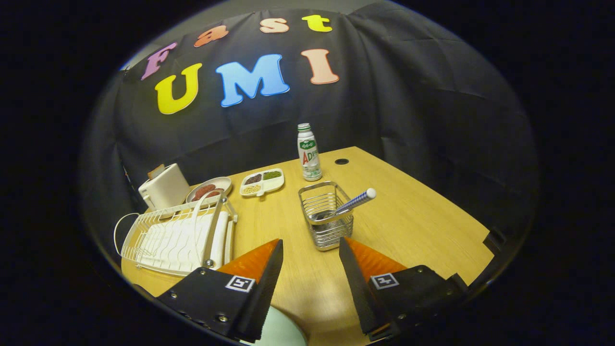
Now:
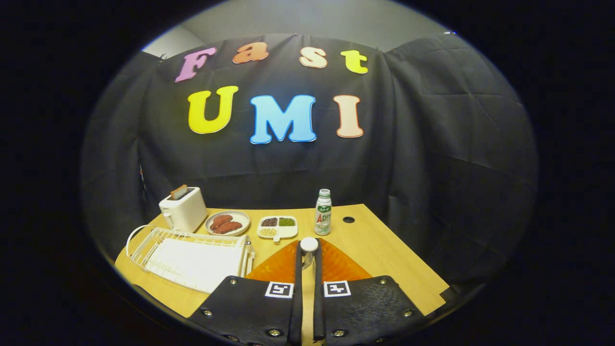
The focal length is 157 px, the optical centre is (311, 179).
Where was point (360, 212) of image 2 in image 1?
[354, 153]
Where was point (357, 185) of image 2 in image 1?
[344, 128]
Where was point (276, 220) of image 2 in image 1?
[260, 176]
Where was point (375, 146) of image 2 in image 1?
[354, 90]
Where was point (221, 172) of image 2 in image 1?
[198, 145]
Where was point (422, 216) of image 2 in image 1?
[422, 156]
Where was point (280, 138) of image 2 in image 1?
[252, 95]
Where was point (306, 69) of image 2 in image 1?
[268, 35]
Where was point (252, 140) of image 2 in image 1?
[223, 104]
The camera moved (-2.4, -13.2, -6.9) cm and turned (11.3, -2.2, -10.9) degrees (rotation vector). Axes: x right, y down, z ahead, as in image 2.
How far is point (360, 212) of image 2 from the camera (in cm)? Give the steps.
In image 1: (354, 153)
Lens distortion: too large to triangulate
Depth ≈ 72.8 cm
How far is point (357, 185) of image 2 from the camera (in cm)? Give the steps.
In image 1: (344, 128)
Lens distortion: too large to triangulate
Depth ≈ 95.2 cm
